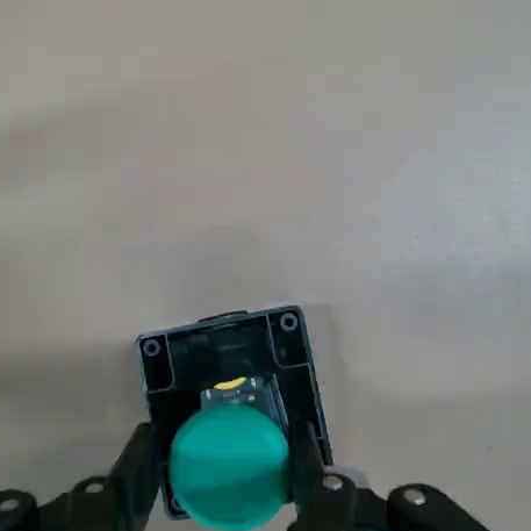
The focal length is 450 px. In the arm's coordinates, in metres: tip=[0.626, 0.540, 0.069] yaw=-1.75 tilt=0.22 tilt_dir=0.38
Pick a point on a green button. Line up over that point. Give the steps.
Green button: pixel (229, 468)
Where the gripper would land: (227, 438)
Offset right in the image: about 0.003 m
Offset up in the image: about -0.006 m
Image right, in the arm's axes = (cos(yaw), sin(yaw)) = (cos(-1.75), sin(-1.75)) = (-0.178, -0.984)
Image up, in the arm's axes = (-sin(yaw), cos(yaw)) = (0.984, -0.178)
Move = offset right * image right + offset up * image up = 0.003 * (-0.178, -0.984) + (-0.006) * (0.984, -0.178) = (-0.006, -0.002) m
New position = tip + move = (0.626, 0.540) + (-0.006, -0.002) = (0.620, 0.538) m
Distance to move = sqrt((-0.006)^2 + (-0.002)^2) = 0.006 m
Lined up already (within 0.02 m)? 0.006 < 0.02, so yes
